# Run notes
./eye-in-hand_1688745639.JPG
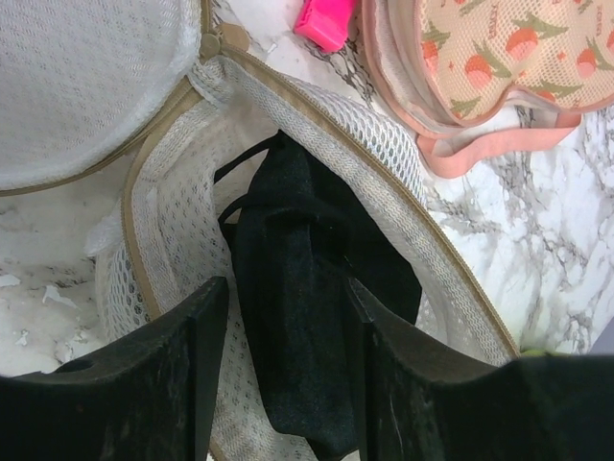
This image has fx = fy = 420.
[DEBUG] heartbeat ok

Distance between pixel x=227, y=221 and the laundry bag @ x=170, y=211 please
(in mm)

20 mm

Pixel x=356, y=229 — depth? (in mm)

148 mm

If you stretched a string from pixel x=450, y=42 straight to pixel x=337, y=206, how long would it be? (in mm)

171 mm

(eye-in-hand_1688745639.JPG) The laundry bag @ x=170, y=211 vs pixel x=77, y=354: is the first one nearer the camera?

yep

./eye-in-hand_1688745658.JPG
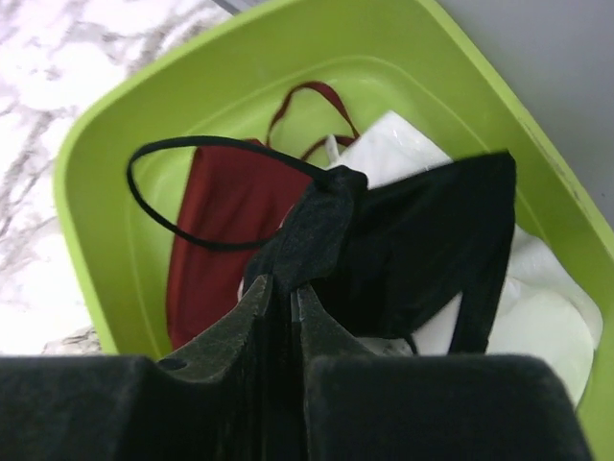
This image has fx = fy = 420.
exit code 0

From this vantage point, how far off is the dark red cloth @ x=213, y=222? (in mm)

261 mm

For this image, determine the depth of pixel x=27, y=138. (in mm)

356 mm

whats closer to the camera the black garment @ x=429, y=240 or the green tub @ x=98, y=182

the black garment

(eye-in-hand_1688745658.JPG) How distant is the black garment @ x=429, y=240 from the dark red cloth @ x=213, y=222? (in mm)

132 mm

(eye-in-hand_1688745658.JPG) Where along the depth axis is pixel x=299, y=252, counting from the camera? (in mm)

139 mm

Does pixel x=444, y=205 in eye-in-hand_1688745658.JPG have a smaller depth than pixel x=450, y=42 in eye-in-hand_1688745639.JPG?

yep

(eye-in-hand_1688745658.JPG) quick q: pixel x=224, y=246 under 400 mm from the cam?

yep

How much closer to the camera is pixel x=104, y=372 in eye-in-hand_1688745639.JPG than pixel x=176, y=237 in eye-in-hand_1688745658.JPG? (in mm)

198 mm

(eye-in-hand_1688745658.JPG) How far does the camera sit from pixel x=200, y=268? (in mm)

256 mm

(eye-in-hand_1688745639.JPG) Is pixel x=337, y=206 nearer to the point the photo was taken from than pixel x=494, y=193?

yep

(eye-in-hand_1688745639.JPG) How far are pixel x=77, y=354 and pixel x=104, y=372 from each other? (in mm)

177 mm

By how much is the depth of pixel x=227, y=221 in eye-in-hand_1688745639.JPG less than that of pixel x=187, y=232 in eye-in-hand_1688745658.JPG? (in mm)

110 mm

